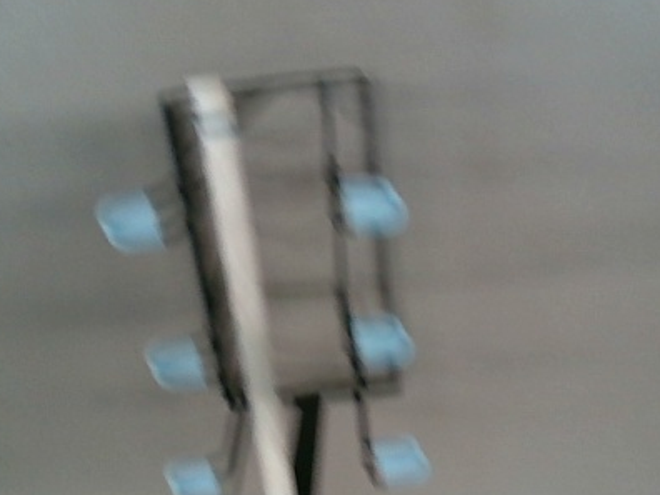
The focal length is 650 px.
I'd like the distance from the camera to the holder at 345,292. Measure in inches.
Roughly 17.9 in
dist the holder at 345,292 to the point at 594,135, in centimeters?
Roughly 19.5 cm
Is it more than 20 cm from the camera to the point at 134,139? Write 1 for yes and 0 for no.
1
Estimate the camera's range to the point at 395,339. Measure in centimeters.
Roughly 30.3 cm
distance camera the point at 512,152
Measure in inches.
Roughly 16.5 in
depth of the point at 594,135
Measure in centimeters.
Roughly 41.5 cm
